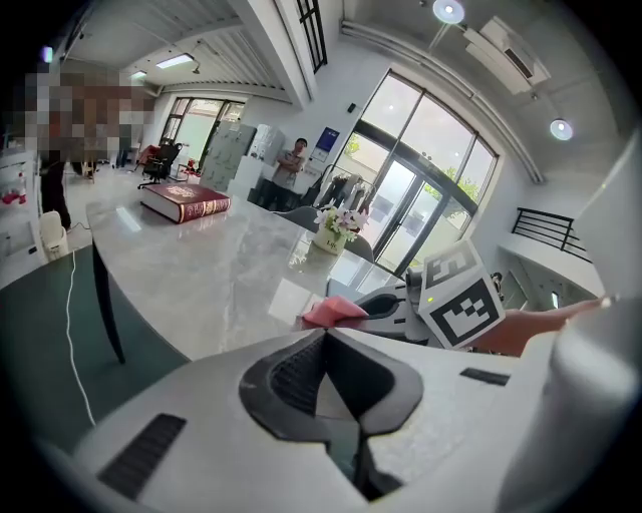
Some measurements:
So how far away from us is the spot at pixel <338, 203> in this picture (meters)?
2.694 m.
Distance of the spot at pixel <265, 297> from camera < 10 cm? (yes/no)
No.
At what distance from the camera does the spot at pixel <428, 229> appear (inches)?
121.3 in.
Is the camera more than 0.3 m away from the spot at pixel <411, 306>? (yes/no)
No.
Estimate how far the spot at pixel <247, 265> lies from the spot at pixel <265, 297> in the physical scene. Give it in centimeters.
8.8 cm.
